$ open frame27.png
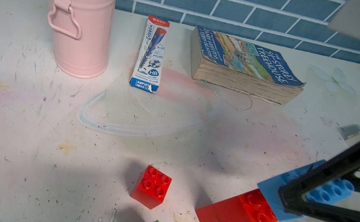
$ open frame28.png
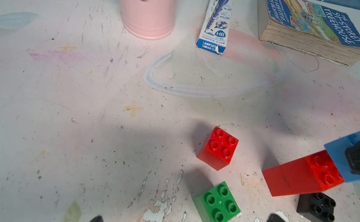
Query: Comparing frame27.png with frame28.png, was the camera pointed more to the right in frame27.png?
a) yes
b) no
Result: a
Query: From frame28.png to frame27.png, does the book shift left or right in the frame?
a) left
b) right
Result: a
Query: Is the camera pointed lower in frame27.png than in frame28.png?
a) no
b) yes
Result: a
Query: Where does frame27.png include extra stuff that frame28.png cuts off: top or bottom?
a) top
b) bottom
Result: a
